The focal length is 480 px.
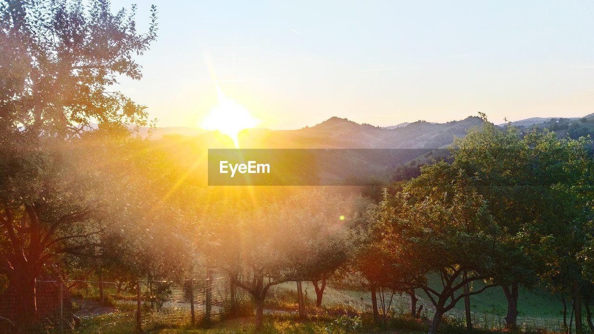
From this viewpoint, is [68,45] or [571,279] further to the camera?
[571,279]

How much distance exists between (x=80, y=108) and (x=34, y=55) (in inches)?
97.1

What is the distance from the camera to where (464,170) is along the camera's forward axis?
21500 millimetres

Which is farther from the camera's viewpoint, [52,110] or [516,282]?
[516,282]

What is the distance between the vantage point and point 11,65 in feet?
41.0

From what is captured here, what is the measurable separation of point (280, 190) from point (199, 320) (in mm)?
42388

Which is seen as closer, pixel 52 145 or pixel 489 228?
pixel 52 145

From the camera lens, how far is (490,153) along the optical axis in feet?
87.0

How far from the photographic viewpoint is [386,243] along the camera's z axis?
62.0ft

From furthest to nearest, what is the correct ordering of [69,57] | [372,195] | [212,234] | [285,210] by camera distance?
[372,195] > [285,210] > [212,234] > [69,57]

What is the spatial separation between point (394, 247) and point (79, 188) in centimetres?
1160

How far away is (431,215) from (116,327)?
40.9ft

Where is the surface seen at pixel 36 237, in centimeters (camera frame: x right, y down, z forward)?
(-845, 228, 1566)

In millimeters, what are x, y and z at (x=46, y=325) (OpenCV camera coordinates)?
(-8382, 5321, 16172)

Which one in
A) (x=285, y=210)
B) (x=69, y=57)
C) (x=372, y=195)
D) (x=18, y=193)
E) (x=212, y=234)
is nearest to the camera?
(x=18, y=193)

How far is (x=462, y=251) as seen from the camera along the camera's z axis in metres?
16.1

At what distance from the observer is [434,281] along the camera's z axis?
42719 mm

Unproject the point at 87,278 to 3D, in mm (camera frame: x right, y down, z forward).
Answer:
(-12179, 6488, 28078)

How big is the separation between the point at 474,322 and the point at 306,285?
16.5 meters

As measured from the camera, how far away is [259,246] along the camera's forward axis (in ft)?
69.5

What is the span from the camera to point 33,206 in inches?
563

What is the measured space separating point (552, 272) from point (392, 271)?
19.2 ft

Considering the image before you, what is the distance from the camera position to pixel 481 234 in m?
16.0
